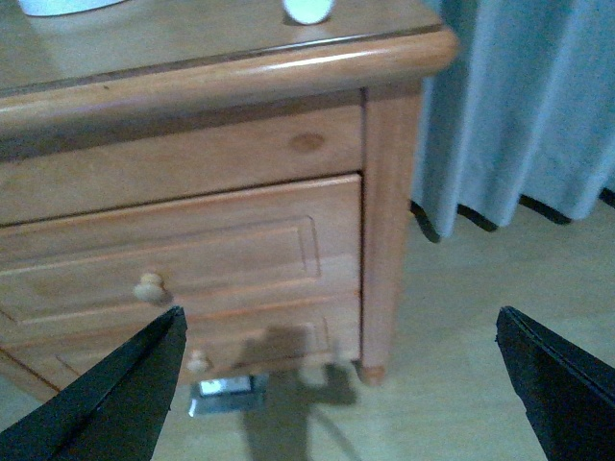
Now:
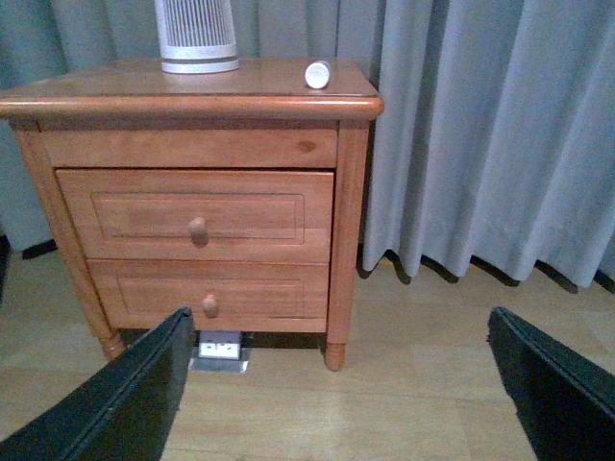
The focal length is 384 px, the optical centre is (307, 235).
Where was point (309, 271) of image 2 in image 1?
[332, 305]
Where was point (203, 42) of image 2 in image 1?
out of view
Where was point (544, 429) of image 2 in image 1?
on the gripper
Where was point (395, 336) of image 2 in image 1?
[437, 322]
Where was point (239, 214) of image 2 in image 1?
[211, 258]
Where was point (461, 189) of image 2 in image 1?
[506, 117]
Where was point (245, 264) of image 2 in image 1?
[236, 313]
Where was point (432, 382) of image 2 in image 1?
[496, 382]
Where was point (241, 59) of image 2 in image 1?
out of view
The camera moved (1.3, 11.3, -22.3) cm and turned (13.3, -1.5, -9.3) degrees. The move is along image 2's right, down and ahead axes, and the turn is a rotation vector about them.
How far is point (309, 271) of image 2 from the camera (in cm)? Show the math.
In image 1: (332, 305)
Lens distortion: small
With the camera's turn undone = (332, 305) rotated by (-13.3, 1.5, 9.3) degrees = (324, 407)
Disparity in y = 407 - 271 = 136 px
Pixels from centre = 407 - 235 = 172 px
Depth = (focal length × move down - pixels from centre × move ahead) / disparity = (384 × 11.3 - 172 × (-22.3)) / 136 = (4339.2 - (-3835.6)) / 136 = 8174.8 / 136 = 60.1 cm
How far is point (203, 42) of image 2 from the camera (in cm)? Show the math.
In image 1: out of view, so can't triangulate
Estimated depth ≈ 60.1 cm
